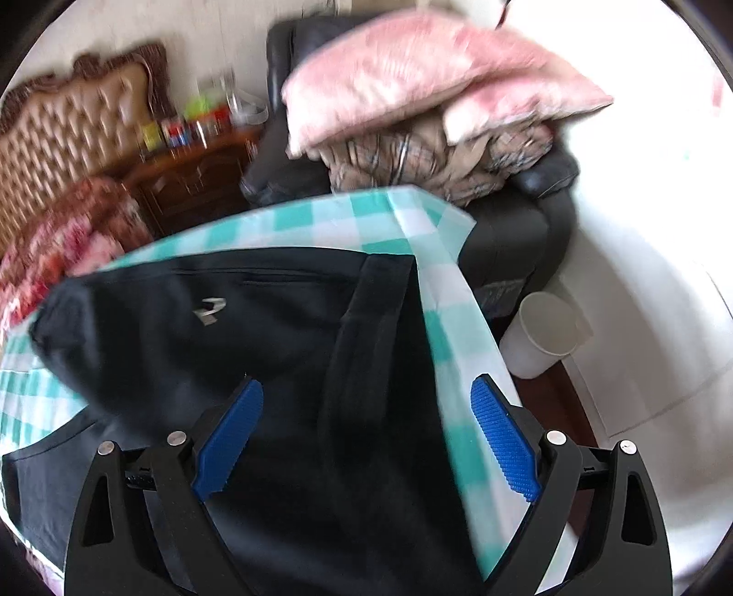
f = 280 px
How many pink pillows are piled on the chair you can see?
Two
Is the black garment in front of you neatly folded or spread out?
Spread out
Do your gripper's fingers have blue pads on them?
Yes
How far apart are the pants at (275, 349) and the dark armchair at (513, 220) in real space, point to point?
about 0.629 m
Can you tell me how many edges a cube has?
12 edges
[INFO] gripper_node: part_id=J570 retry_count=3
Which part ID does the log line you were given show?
J570
